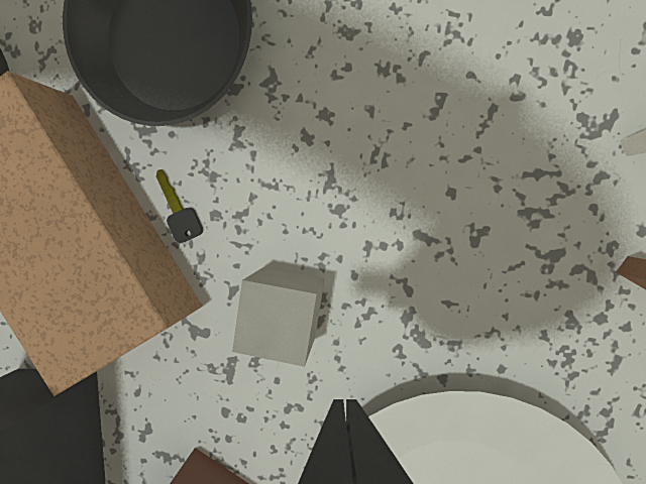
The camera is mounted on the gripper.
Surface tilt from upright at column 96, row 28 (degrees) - 33°
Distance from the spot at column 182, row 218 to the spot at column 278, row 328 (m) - 0.099m
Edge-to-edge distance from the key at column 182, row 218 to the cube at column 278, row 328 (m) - 0.046m
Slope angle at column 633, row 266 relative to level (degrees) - 90°
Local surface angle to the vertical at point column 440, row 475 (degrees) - 90°
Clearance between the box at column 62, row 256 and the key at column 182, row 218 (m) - 0.009m
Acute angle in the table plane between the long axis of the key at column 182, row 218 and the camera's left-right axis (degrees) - 66°
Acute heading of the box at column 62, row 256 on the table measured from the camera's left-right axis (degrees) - 59°
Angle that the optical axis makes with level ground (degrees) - 81°
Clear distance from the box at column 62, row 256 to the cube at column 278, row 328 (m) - 0.036m
